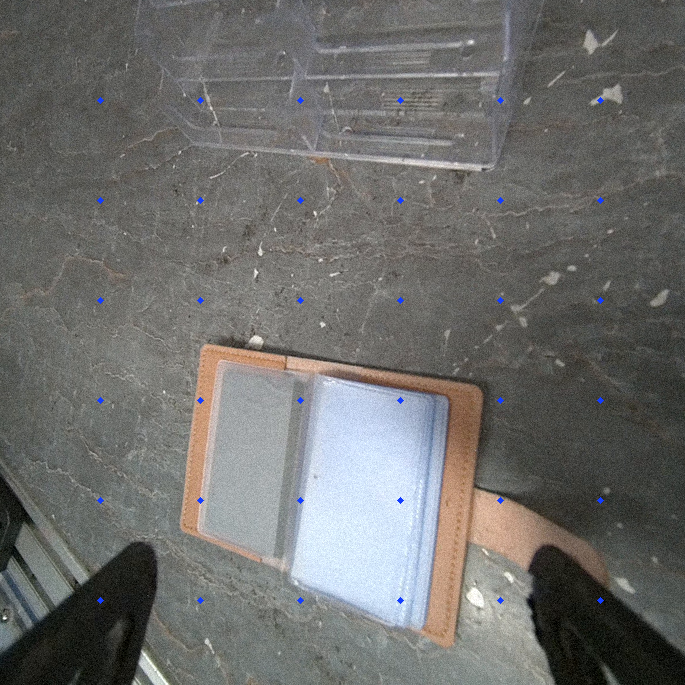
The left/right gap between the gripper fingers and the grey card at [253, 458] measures 5 cm left.
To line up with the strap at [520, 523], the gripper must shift right.
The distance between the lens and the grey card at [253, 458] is 21 cm.
